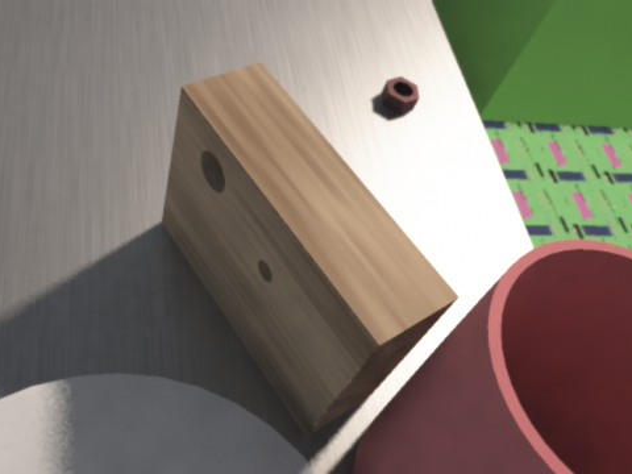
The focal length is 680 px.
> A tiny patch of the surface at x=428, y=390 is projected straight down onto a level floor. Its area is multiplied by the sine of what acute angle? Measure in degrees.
1°
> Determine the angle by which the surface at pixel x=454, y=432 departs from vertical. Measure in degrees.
1°
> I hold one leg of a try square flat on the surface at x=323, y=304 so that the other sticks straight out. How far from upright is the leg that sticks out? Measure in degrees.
90°
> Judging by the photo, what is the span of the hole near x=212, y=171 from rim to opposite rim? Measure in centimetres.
1.7cm
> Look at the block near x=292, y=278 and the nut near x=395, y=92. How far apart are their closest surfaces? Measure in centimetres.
12.4cm
